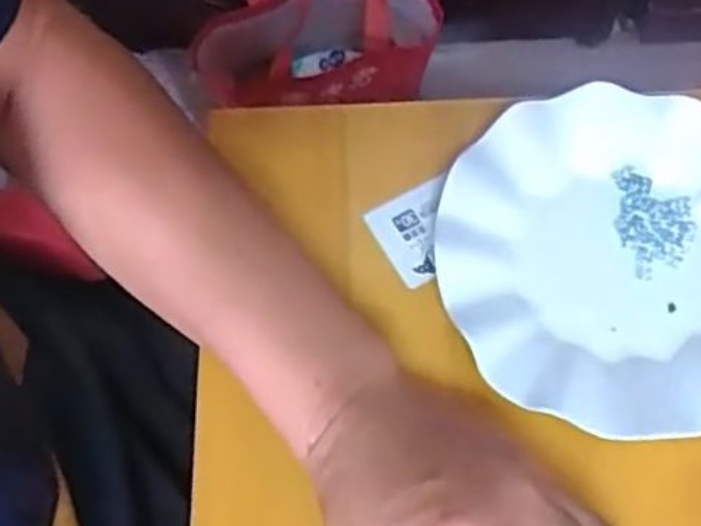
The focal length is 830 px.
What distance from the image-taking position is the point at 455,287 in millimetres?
398

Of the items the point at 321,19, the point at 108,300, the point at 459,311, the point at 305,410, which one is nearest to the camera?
the point at 305,410

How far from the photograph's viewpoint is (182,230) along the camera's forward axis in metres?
0.368

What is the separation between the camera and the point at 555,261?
419 mm

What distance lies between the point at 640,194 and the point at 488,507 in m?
0.207

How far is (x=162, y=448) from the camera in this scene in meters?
0.458

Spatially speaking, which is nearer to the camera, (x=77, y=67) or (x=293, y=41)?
(x=77, y=67)

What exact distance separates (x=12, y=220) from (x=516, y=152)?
27.1 centimetres

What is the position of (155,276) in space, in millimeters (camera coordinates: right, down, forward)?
(-85, 6, 374)

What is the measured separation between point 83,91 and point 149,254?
0.246ft

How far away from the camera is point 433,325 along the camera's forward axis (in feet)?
1.353

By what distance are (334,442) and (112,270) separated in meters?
0.130

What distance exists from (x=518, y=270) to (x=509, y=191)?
0.145 ft

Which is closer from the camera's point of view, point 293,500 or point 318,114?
point 293,500

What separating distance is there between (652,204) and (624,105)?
0.183 ft

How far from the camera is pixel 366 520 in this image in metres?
0.320

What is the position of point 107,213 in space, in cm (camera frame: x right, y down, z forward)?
(-10.5, -2.2, 37.2)

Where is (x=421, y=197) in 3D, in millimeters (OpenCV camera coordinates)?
(38, -35, 438)

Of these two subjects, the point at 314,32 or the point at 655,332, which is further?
the point at 314,32

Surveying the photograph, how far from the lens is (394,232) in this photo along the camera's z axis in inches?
17.17

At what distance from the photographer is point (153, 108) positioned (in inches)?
14.57

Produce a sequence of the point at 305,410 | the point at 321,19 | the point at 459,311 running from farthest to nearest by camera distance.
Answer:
the point at 321,19 > the point at 459,311 > the point at 305,410

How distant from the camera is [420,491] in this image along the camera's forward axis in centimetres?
31.1
